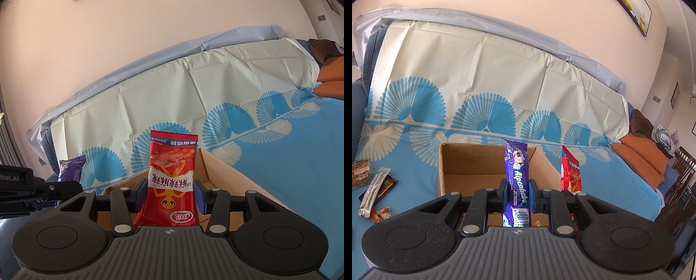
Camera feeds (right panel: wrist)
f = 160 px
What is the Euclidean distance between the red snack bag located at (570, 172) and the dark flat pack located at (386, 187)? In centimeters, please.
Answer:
40.2 cm
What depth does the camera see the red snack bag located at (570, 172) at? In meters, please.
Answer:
0.240 m
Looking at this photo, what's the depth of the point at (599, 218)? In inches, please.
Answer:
2.5 in
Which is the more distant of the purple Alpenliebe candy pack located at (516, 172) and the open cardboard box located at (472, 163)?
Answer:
the open cardboard box
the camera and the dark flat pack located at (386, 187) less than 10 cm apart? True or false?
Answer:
false
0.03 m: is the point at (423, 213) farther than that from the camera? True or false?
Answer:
true
